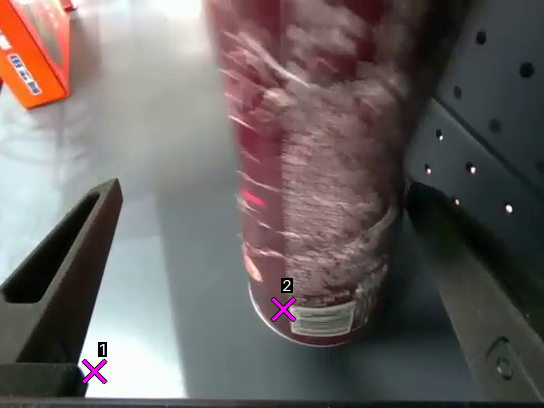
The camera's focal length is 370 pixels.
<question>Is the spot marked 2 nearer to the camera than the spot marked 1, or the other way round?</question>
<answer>The spot marked 2.</answer>
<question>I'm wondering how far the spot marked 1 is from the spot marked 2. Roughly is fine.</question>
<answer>4 inches.</answer>
